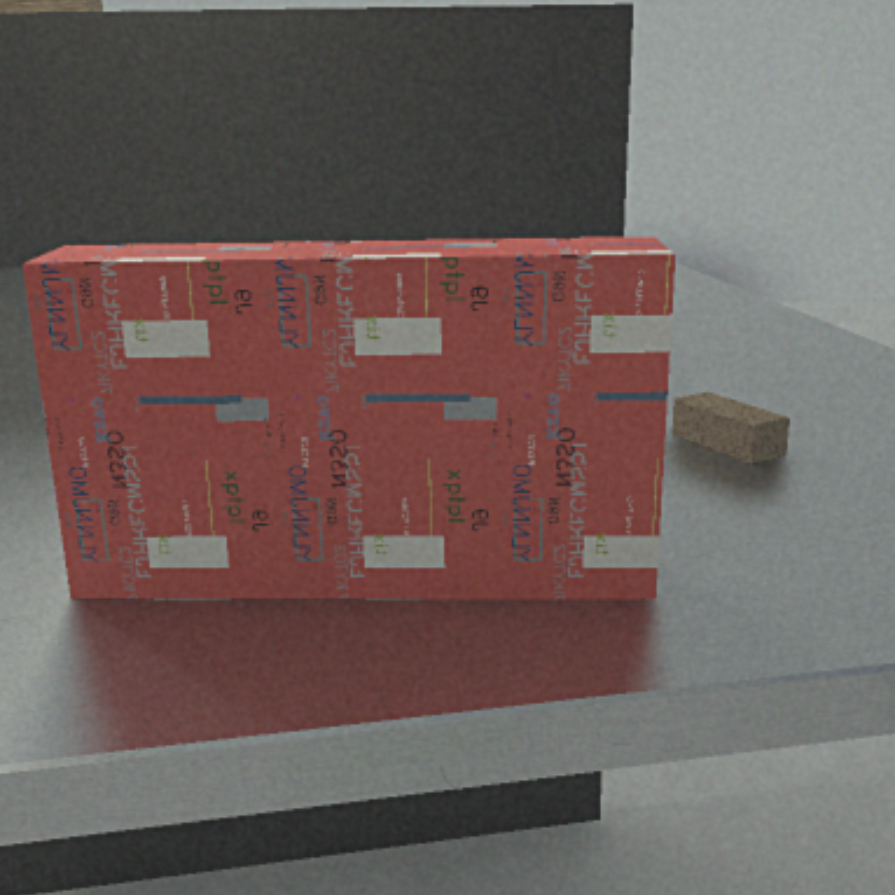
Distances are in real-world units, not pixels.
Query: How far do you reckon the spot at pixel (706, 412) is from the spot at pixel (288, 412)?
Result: 28.7 centimetres
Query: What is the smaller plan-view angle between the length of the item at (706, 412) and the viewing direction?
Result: 30°
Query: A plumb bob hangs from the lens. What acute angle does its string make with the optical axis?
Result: 72°
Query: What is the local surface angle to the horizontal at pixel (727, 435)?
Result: 90°
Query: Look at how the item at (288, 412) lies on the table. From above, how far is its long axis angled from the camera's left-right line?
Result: 1°
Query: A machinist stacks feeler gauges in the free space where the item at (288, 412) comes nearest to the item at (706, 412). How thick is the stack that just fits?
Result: 14.3 centimetres
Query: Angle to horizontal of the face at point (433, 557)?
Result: 90°
